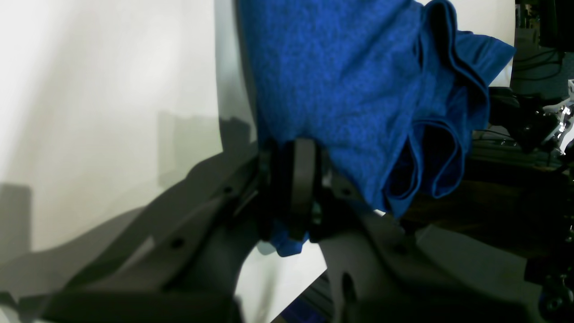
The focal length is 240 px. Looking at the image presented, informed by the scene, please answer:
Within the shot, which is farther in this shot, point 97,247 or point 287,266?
point 287,266

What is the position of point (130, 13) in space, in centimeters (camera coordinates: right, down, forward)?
(-6.0, -5.6, 9.0)

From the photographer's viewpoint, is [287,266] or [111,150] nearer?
[111,150]

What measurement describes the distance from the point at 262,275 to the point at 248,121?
0.329ft

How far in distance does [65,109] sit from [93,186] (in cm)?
2.9

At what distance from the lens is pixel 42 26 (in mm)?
75

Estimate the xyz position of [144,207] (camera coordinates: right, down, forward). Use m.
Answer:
(-0.064, 0.019, 0.105)

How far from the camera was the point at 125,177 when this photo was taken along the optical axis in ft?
0.324

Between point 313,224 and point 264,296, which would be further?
point 264,296

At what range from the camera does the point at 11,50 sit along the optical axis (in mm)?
72

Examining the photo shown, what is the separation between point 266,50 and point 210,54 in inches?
1.09

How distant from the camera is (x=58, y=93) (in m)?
0.081

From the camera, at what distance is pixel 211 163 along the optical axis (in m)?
0.123

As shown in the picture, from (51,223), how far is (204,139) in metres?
0.064

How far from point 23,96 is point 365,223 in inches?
4.46

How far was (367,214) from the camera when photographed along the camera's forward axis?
0.074m

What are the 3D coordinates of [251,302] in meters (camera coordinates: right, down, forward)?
(-0.026, 0.090, 0.158)

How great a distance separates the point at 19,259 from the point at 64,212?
0.063 feet

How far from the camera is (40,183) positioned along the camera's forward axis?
0.081 meters

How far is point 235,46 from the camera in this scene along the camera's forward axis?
0.120 metres

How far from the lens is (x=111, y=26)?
0.087 m
